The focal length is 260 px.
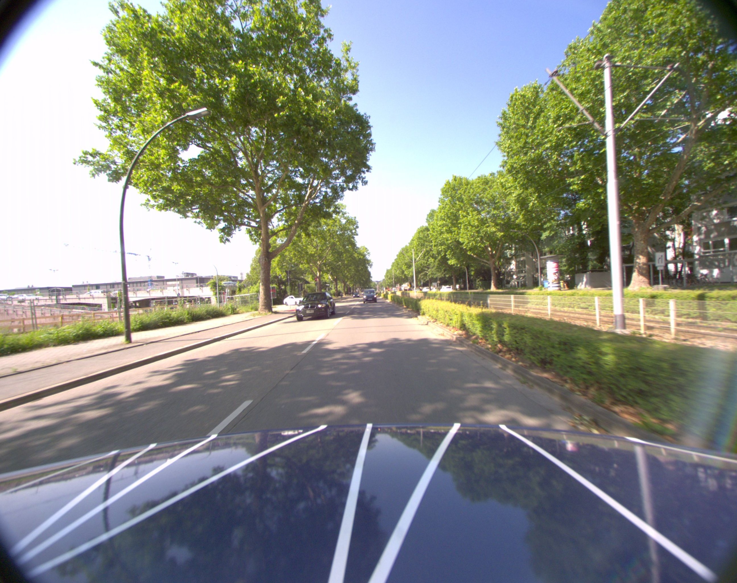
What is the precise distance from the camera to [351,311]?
22120 mm

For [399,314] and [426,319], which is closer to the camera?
[426,319]

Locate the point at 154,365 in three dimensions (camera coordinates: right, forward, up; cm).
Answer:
(-601, 723, -197)

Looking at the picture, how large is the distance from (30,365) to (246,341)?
217 inches

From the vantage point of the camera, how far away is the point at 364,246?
71.7 m

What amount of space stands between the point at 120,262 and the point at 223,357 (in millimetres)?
5674

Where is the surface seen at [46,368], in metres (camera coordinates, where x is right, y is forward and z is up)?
(-8.41, 6.74, -1.93)

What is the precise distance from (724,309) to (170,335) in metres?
19.9

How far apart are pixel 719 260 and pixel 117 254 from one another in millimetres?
44562

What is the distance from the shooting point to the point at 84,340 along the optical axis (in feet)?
35.0

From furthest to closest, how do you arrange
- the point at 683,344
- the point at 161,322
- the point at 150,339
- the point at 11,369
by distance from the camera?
the point at 161,322
the point at 150,339
the point at 11,369
the point at 683,344

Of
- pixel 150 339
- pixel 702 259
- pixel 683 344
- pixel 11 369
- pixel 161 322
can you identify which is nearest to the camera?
pixel 683 344

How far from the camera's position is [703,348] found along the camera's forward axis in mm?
5692

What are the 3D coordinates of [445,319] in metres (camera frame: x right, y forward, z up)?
(2.72, 9.36, -0.92)

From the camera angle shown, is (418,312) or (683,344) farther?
(418,312)

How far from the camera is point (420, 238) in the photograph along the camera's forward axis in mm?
67012

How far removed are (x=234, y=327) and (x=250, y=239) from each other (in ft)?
56.4

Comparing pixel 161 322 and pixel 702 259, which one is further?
pixel 702 259

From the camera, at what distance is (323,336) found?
10.0m

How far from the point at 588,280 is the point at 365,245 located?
51074 millimetres

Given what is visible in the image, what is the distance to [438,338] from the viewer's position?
906 cm

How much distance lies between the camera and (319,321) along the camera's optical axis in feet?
51.1

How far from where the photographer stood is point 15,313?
35.2m
